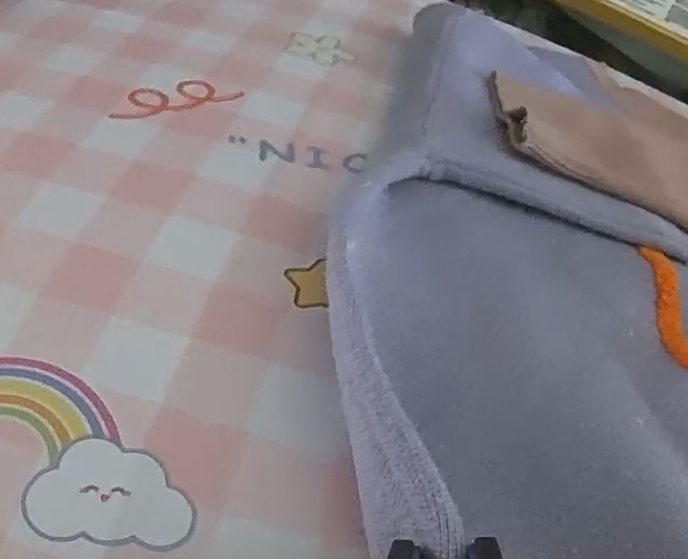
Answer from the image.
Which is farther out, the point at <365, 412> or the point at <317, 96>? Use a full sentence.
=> Measured from the camera, the farther of the point at <365, 412> and the point at <317, 96> is the point at <317, 96>.
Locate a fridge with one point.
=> No fridge in view, so I can't say.
